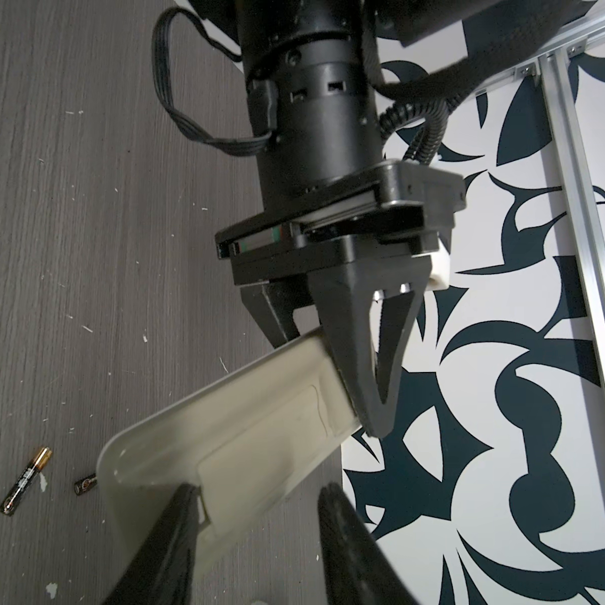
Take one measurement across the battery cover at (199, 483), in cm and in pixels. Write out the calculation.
Physical span: about 9.5 cm
Edge pixels: (118, 527), (350, 404)
Span in pixels = sqrt((350 - 118)^2 + (527 - 404)^2) = 263 px
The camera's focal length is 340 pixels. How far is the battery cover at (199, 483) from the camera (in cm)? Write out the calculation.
Distance from the camera = focal length * physical span / span in pixels = 340 * 9.5 / 263 = 12.3 cm
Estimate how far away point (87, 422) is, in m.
0.288
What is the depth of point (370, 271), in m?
0.125
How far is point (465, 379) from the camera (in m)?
0.586
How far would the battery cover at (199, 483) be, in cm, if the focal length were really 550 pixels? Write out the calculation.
Distance from the camera = focal length * physical span / span in pixels = 550 * 9.5 / 263 = 19.9 cm
